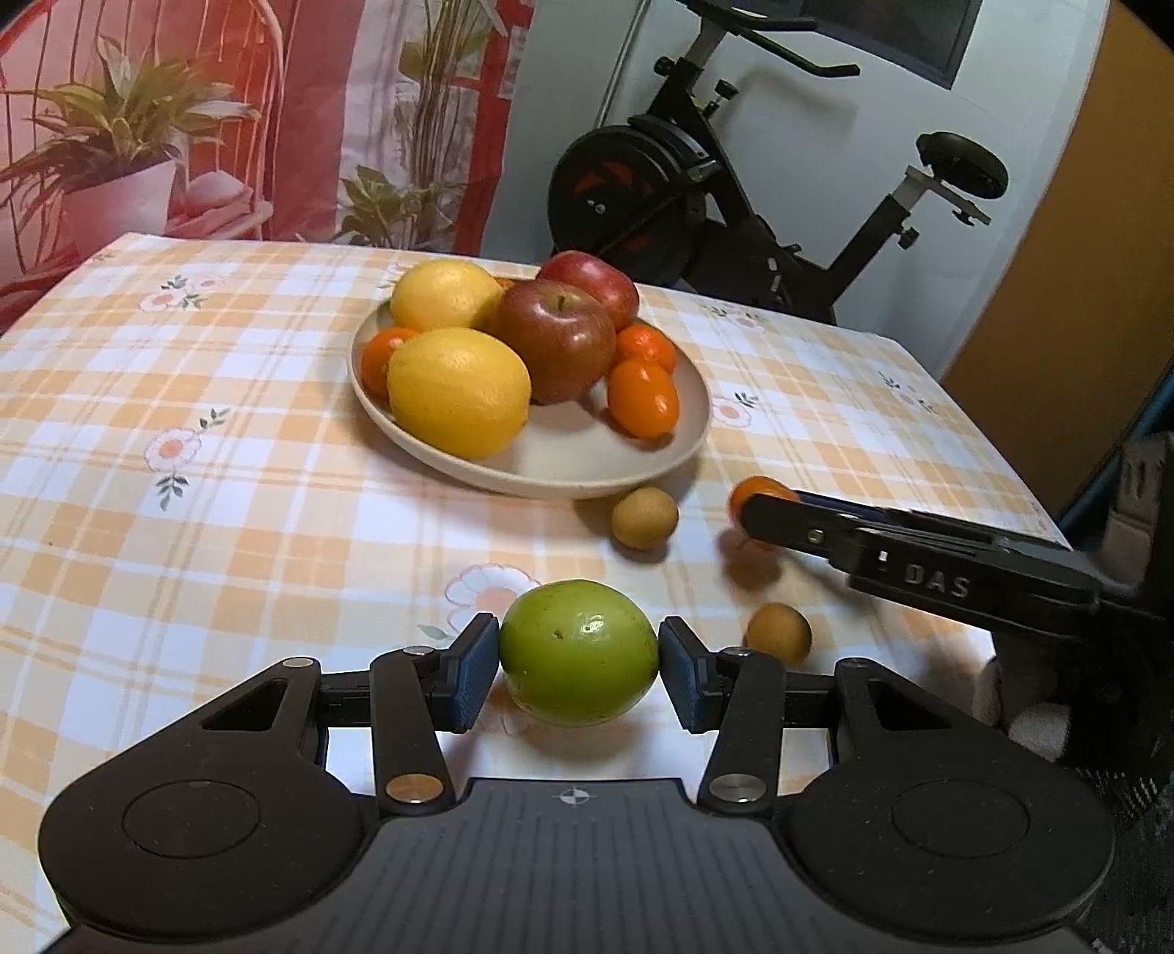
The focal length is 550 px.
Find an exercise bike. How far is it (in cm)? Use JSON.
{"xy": [629, 190], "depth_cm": 120.6}
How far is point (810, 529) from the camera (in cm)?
18.2
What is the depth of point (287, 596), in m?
0.184
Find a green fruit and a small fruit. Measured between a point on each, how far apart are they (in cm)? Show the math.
Green fruit: pixel (577, 647), depth ≈ 13.4 cm
Small fruit: pixel (646, 518), depth ≈ 22.7 cm
Offset across the image ≈ 4.1 cm
Depth offset = 22.7 - 13.4 = 9.3 cm
Distance = sqrt(offset across the image^2 + depth offset^2) = sqrt(4.1^2 + 9.3^2) = 10.2 cm
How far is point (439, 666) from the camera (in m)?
0.106
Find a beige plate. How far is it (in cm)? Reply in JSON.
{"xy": [569, 452], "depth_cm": 27.2}
